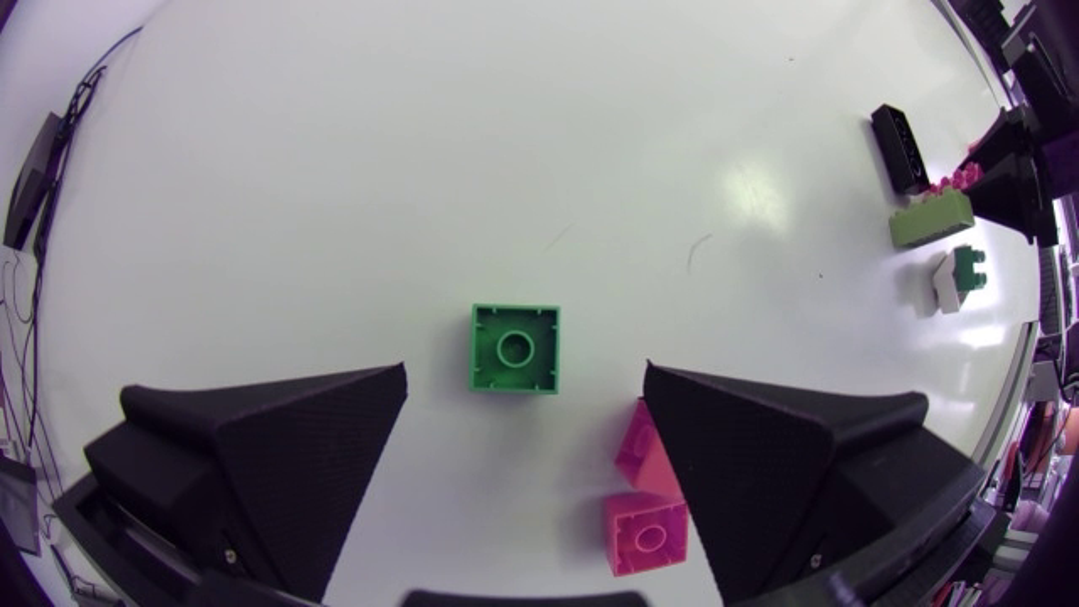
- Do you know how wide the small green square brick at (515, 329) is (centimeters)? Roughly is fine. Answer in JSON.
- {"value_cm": 3}
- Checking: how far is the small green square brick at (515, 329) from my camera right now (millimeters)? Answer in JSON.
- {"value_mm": 140}
